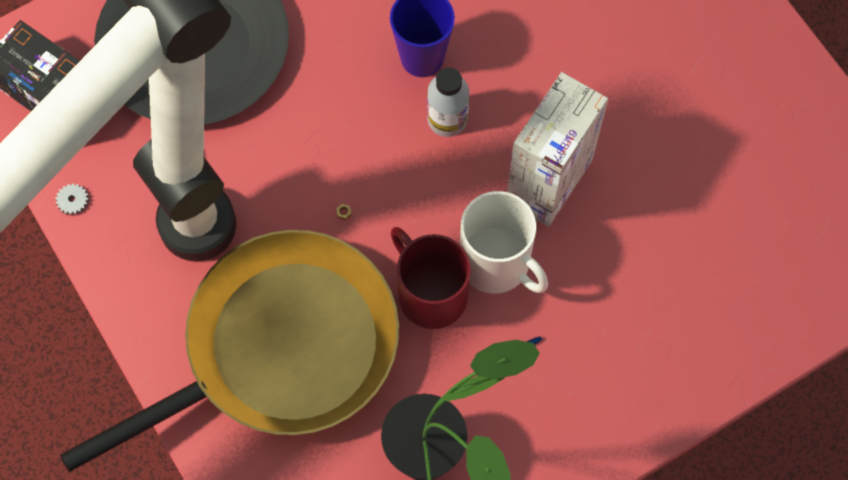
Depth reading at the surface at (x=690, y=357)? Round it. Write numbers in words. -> One hundred seventy-eight centimetres
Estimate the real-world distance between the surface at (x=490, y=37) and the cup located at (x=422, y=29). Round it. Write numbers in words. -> Nine centimetres
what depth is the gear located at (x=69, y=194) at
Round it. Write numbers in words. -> One hundred eighty-four centimetres
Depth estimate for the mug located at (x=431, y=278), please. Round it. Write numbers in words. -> One hundred eighty-one centimetres
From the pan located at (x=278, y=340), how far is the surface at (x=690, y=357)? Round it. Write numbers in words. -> Forty-seven centimetres
